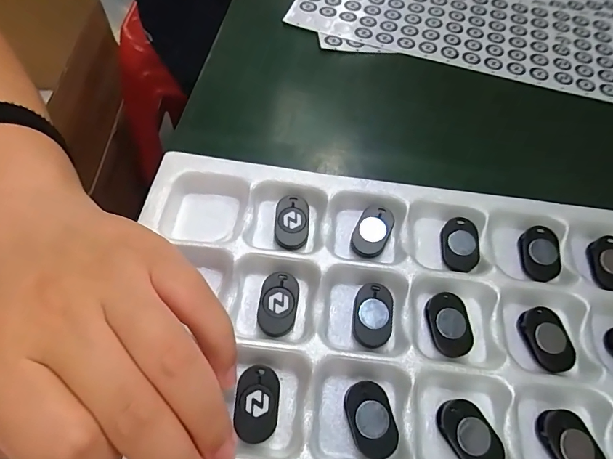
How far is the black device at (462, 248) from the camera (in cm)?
21.1
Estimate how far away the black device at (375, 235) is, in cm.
21.3
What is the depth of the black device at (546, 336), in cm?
18.7
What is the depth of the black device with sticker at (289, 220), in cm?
21.3
